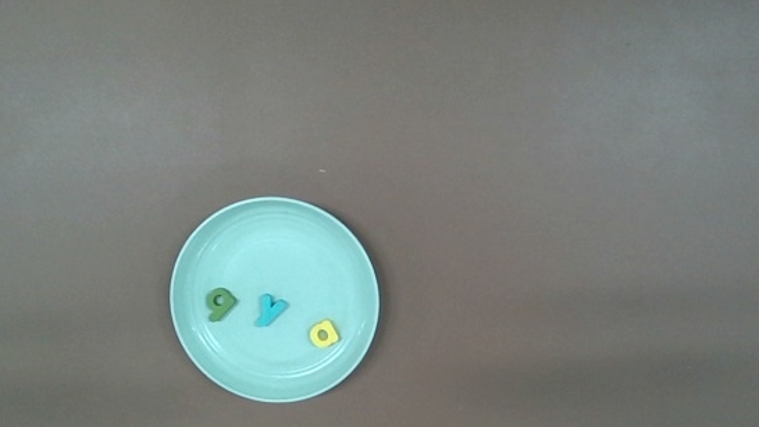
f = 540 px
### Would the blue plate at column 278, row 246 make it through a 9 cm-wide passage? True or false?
False

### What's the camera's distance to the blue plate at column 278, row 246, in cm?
51.6 cm

